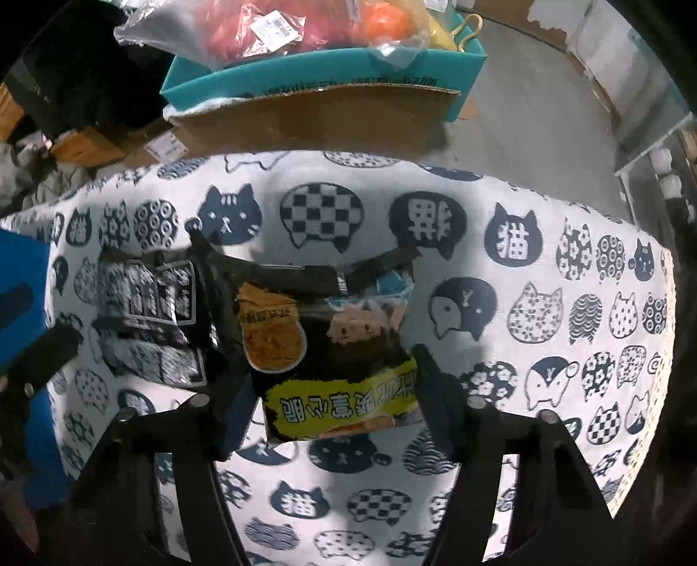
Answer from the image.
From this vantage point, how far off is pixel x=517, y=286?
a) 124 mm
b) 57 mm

a

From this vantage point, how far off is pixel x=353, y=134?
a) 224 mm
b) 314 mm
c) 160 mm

b

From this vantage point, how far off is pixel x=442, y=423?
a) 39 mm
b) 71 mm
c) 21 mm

b

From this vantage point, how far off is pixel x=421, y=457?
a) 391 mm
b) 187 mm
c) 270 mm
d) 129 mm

d

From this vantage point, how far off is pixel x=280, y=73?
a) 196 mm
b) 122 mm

a

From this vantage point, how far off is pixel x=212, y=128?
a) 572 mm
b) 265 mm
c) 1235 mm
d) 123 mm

b

